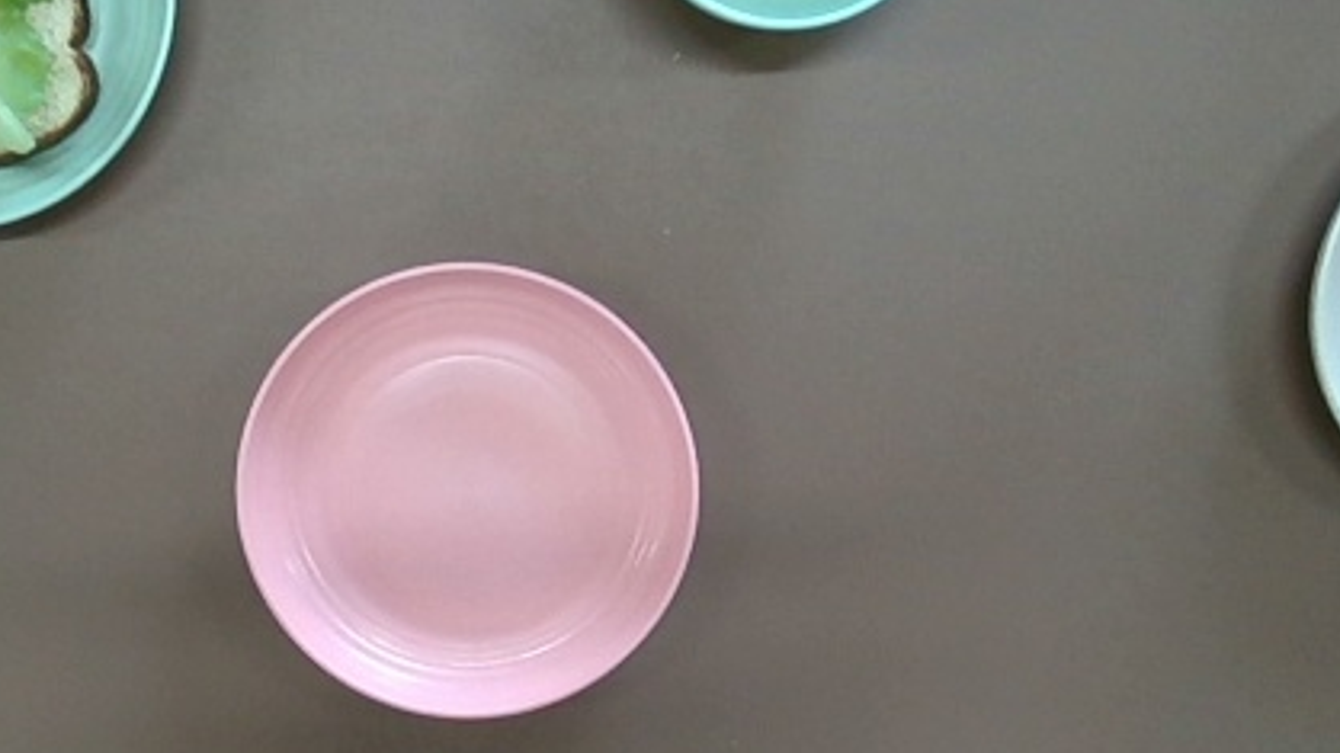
### The pink plate width? Answer in centimetres. No need to be exact. Don't use digits.
twenty centimetres

### What depth does the camera see the pink plate at? Answer in centimetres. No need to be exact. Don't use digits.
fifty-five centimetres

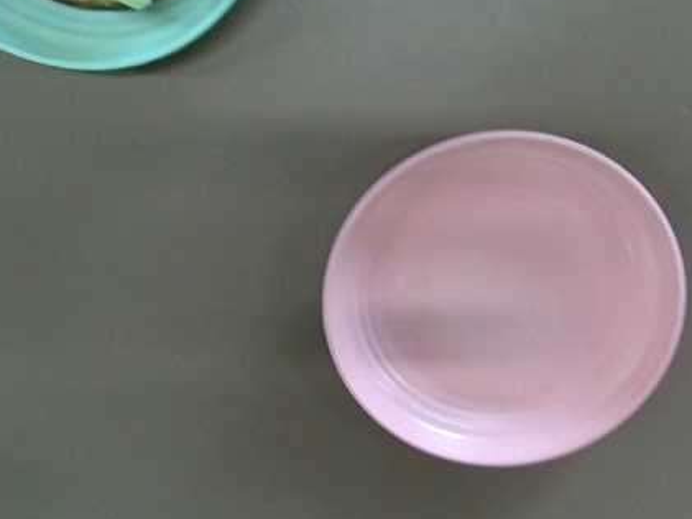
### What depth does the camera see the pink plate at? Answer in centimetres. No need to be exact. Don't use digits.
thirty-six centimetres

